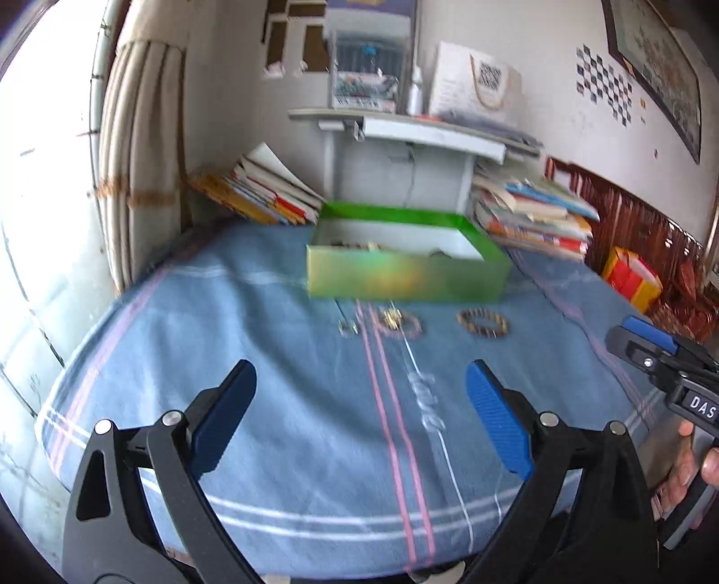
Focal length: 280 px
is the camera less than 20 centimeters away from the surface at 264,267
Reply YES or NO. NO
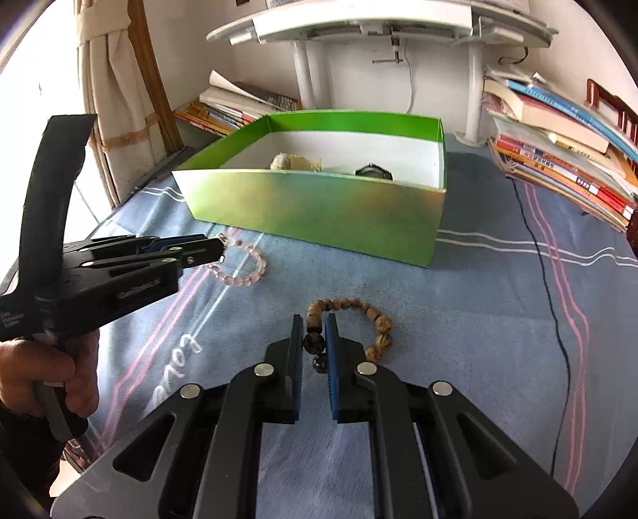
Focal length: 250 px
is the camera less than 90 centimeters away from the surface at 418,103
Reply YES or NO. YES
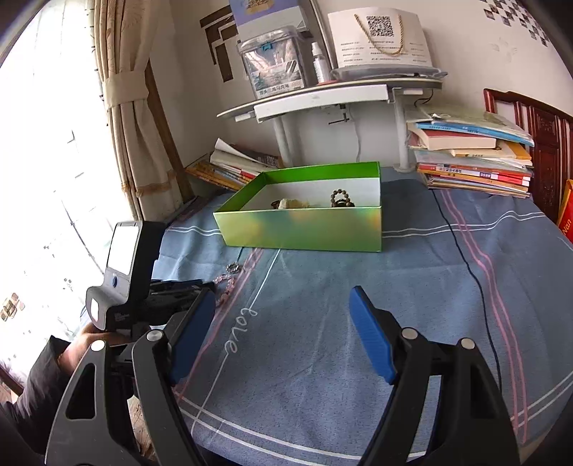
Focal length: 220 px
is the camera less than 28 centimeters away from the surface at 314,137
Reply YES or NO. NO
